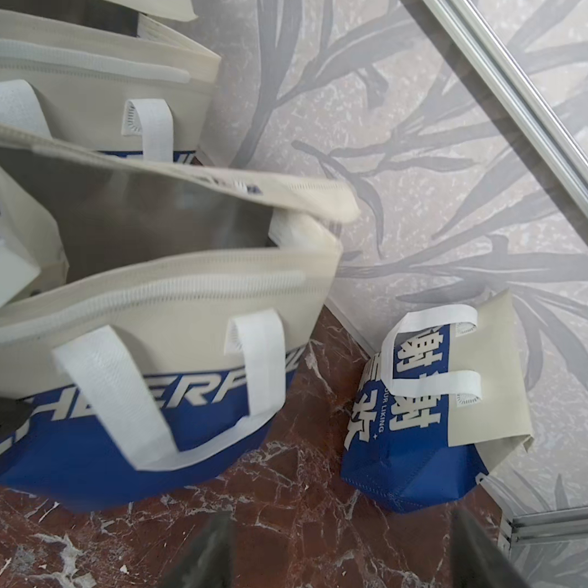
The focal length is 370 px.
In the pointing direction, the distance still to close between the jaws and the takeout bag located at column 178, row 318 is 0.09 m.
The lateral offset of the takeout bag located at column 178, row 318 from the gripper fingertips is 0.08 m left.
